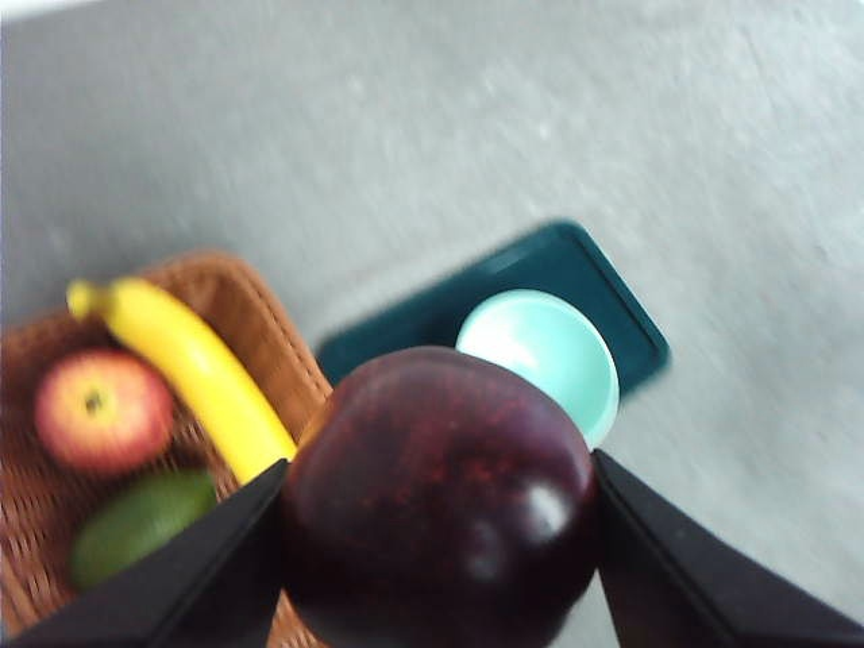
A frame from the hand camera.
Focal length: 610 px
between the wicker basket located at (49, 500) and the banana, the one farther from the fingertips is the wicker basket.
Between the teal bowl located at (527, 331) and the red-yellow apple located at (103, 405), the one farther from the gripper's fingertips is the teal bowl.
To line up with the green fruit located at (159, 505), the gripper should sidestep left.
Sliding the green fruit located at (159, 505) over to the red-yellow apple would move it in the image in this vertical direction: up.
